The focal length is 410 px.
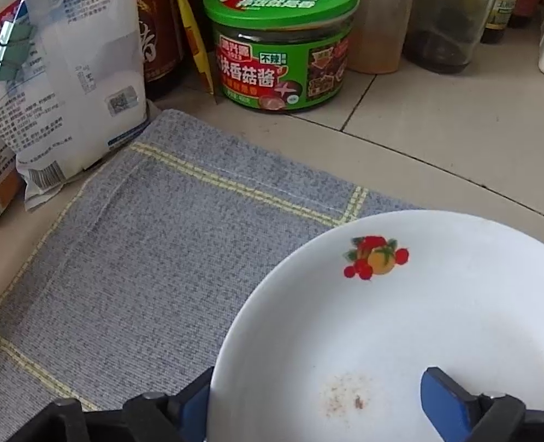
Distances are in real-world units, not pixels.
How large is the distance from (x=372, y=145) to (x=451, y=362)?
0.523ft

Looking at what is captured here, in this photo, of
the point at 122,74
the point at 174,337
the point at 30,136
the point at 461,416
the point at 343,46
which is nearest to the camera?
the point at 461,416

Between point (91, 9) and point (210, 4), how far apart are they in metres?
0.077

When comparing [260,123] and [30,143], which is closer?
[30,143]

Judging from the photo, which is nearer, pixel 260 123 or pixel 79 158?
pixel 79 158

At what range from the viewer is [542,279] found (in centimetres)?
14.9

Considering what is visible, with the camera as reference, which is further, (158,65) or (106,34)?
(158,65)

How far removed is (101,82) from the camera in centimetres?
22.5

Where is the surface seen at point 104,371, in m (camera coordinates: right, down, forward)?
(-0.085, 0.071, 0.180)

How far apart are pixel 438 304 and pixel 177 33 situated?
0.819 feet

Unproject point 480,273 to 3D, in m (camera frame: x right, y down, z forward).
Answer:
(0.089, 0.021, 0.158)

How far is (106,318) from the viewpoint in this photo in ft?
0.643

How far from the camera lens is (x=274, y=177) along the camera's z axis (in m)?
0.242

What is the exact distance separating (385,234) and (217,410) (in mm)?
94

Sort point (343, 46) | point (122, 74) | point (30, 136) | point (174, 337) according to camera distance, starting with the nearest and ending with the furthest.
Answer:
point (174, 337) → point (30, 136) → point (122, 74) → point (343, 46)

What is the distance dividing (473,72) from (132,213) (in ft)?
1.008

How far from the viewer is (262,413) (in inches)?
5.04

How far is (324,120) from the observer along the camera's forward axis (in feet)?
0.913

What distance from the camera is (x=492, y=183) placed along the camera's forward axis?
24.5cm

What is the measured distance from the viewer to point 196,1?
0.283 m

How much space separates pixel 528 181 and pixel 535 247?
12.5 cm

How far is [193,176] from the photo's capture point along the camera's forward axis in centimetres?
24.5

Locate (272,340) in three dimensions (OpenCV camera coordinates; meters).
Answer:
(0.000, 0.041, 0.139)
